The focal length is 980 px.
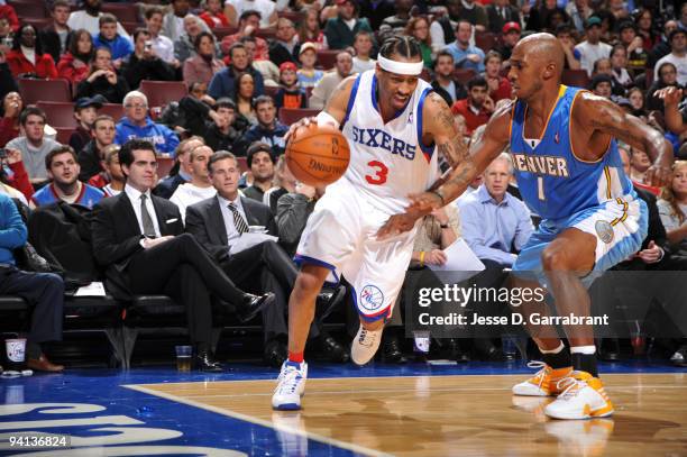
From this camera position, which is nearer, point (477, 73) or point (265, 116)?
point (265, 116)

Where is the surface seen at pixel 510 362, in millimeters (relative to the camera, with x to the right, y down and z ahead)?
(1367, 1095, 8047)

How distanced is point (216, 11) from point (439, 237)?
7335 millimetres

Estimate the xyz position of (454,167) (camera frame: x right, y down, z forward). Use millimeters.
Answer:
(587, -322, 5207)

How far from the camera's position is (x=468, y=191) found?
8.76 meters

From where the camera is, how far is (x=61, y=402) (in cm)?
533

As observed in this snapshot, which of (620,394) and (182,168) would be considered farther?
(182,168)

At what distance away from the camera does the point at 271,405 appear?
5.14 metres

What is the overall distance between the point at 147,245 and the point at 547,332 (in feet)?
10.6

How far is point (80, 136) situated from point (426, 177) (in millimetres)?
5339

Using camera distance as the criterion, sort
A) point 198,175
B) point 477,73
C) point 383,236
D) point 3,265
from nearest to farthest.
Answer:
point 383,236, point 3,265, point 198,175, point 477,73

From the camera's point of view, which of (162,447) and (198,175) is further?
(198,175)

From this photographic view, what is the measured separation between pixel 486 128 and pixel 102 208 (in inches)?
132

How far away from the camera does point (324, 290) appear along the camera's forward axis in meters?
7.61

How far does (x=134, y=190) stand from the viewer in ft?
25.3

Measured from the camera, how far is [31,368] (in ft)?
23.4

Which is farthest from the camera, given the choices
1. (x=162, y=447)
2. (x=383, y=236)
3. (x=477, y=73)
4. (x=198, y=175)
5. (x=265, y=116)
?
(x=477, y=73)

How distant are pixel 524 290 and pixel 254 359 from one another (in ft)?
10.6

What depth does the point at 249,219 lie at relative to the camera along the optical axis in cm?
796

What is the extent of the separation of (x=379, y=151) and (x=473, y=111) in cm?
663

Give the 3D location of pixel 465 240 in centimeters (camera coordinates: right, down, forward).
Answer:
(102, 10, 823)

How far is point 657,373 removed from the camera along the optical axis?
288 inches

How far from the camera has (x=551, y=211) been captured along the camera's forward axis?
5.37 metres
